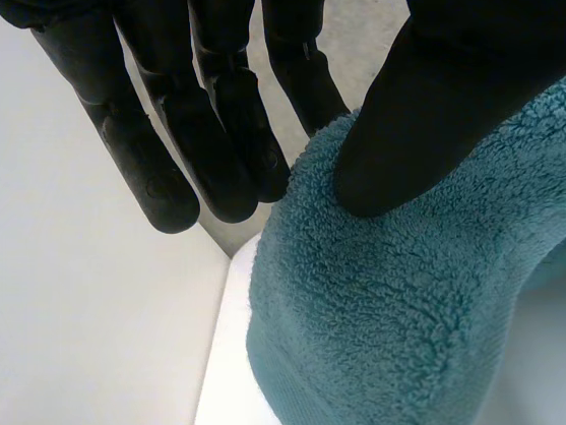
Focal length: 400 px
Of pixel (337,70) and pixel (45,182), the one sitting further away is pixel (337,70).
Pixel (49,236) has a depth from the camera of 34.5 cm.
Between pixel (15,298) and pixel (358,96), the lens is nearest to pixel (15,298).
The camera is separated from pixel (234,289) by 54.0 cm.
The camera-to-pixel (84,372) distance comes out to 29.2 cm.
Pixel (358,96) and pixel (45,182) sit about 43.6 cm from each other.
